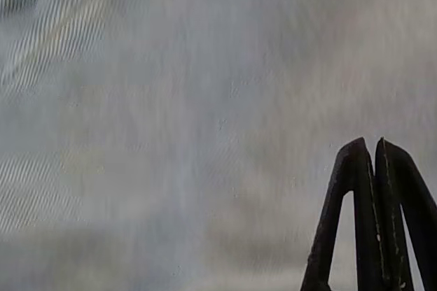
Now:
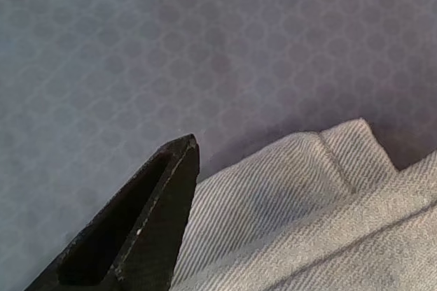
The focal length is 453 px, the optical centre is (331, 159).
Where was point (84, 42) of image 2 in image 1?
out of view
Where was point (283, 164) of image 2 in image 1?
out of view
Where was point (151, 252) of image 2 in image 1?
on the gripper
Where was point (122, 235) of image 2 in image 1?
on the gripper
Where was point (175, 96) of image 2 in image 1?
out of view
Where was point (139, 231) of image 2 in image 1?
on the gripper
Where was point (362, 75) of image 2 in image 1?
out of view
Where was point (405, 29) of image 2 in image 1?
out of view
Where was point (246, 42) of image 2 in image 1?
out of view
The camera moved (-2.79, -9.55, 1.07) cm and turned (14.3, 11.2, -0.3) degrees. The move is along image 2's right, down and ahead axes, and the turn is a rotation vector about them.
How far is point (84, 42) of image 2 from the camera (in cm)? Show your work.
Same point in image 1: out of view, so can't triangulate
Depth by eye ≈ 15.1 cm
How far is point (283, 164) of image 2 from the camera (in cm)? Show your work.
Same point in image 1: out of view, so can't triangulate
Depth by eye ≈ 15.1 cm
